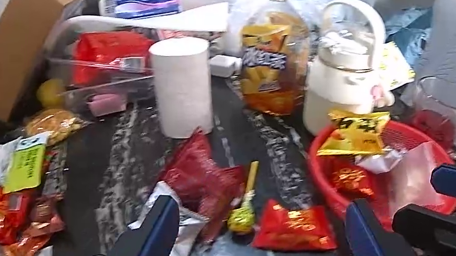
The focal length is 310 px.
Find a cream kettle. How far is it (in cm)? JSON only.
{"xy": [343, 79], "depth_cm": 37.1}
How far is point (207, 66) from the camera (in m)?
0.41
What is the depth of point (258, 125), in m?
0.47
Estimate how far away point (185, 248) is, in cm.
28.1
